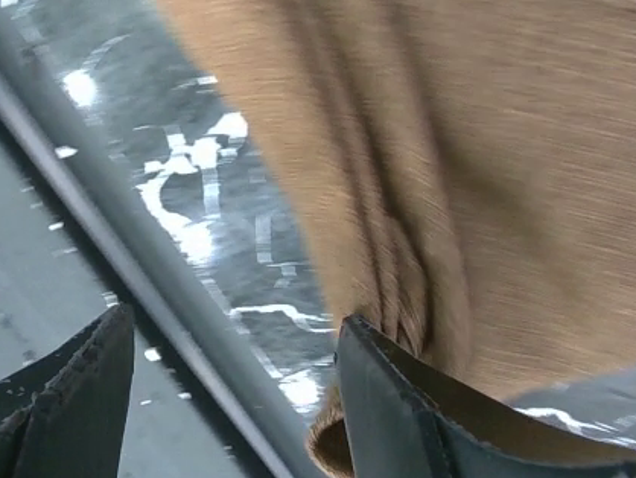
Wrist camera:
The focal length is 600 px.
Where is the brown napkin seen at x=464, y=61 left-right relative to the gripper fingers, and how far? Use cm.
Right: 5.3 cm
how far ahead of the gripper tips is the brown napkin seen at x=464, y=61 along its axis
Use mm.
35 mm
